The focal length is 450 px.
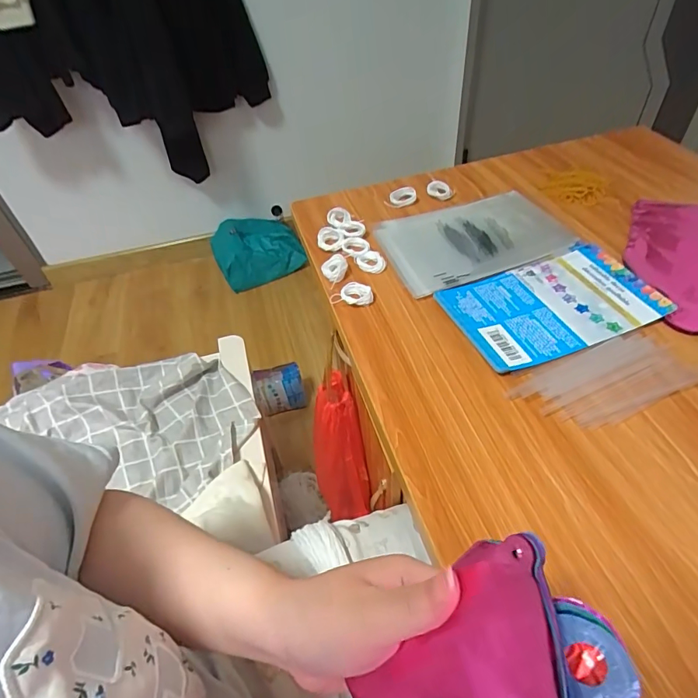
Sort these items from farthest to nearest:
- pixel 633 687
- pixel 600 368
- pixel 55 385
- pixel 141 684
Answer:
pixel 55 385 > pixel 600 368 > pixel 141 684 > pixel 633 687

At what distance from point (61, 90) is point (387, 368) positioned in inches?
54.60

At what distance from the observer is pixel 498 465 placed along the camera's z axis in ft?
1.104

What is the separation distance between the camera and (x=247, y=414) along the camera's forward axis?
2.610ft

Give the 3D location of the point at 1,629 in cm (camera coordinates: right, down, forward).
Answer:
(-14.4, 11.6, 18.7)

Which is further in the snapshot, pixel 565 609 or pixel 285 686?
pixel 285 686

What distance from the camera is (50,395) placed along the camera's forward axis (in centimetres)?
77.8

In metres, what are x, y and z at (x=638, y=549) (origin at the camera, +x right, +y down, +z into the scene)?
(0.186, 0.128, 0.289)

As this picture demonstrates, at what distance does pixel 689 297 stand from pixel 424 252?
10.28 inches

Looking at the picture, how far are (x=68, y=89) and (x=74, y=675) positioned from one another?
4.897 feet

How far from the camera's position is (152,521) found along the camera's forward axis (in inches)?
13.27

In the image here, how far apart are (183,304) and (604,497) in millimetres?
1646

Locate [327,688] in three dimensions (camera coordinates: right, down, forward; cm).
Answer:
(-1.2, 19.0, 25.3)

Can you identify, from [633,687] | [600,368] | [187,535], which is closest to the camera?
[633,687]

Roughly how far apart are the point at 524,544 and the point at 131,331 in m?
1.789

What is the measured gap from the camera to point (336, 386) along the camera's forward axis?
28.58 inches

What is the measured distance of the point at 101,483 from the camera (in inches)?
13.71

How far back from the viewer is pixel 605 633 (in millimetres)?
184

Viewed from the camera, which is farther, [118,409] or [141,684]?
[118,409]

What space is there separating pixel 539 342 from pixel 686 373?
11.7 centimetres

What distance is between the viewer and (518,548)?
191mm

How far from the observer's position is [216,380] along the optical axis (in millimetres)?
867

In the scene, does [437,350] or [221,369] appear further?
[221,369]
